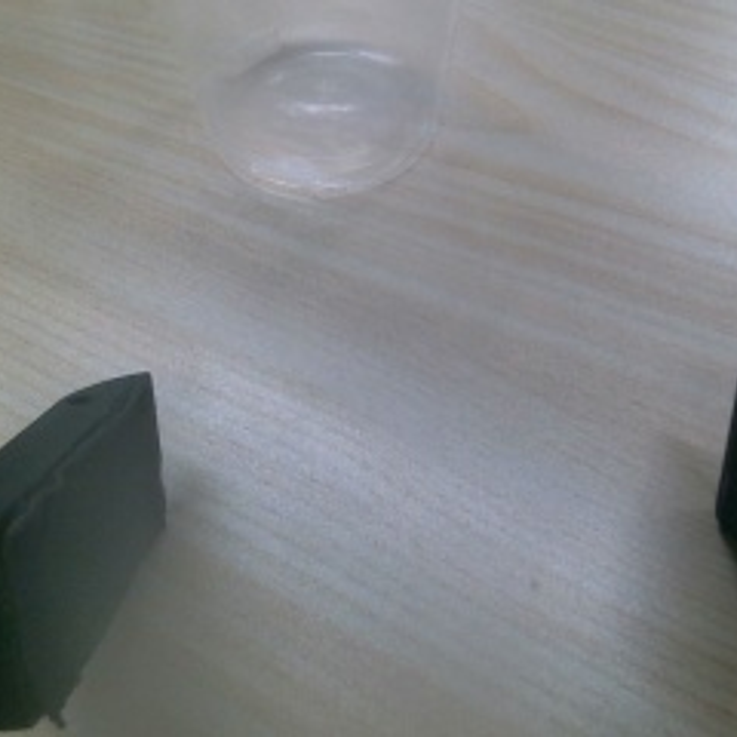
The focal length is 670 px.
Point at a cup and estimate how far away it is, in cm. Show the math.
Position in the image: (314, 69)
Opposite edges: (198, 98), (437, 98)
Span in pixels = 437 - 198 = 239 px
Physical span ≈ 5.4 cm
Distance = focal length * physical span / span in pixels = 670 * 5.4 / 239 = 15.1 cm
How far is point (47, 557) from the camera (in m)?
0.063
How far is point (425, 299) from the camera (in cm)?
12.4
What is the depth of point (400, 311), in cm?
12.3
